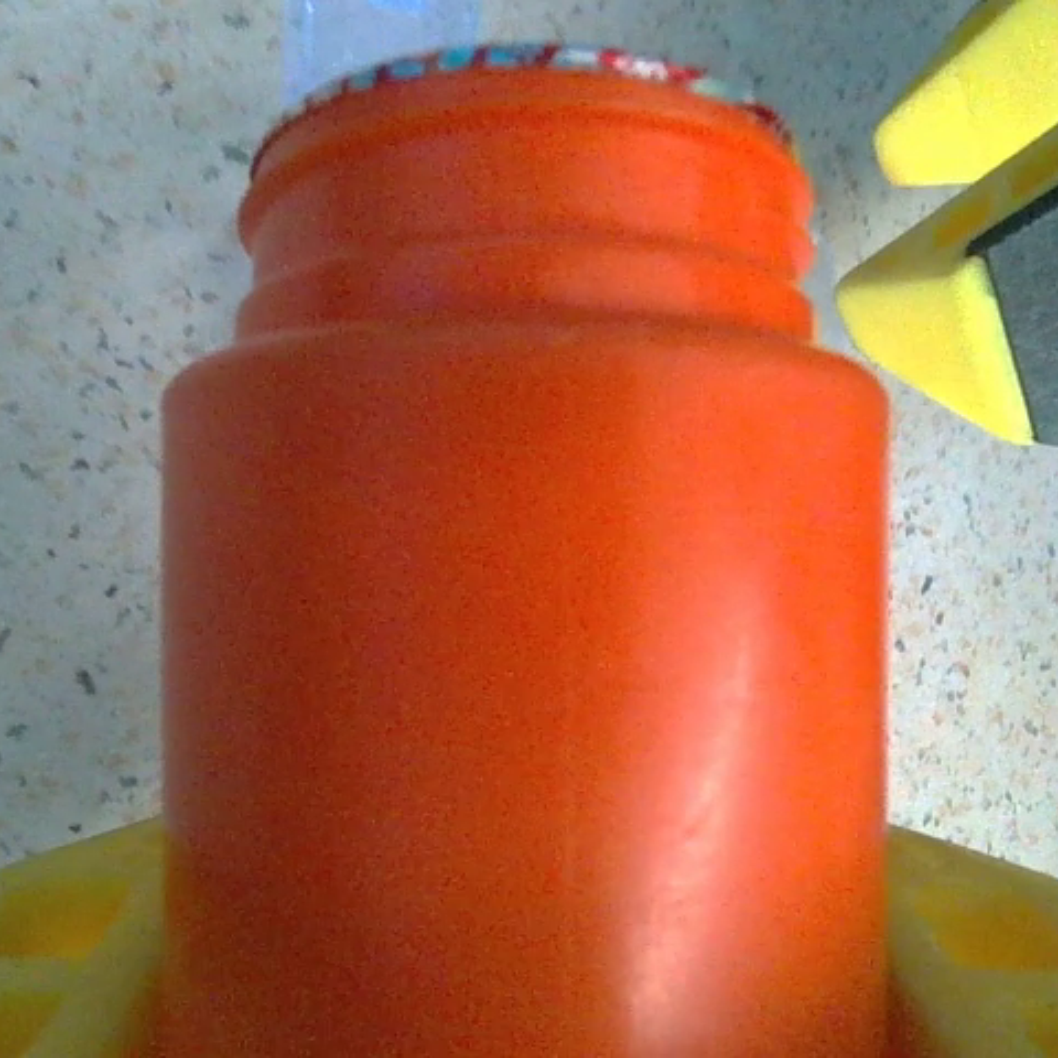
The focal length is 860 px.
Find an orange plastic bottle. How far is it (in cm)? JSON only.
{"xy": [525, 519], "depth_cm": 4.8}
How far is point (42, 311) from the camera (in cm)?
14.2
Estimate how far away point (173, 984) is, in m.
0.06
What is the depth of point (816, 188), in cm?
21.2
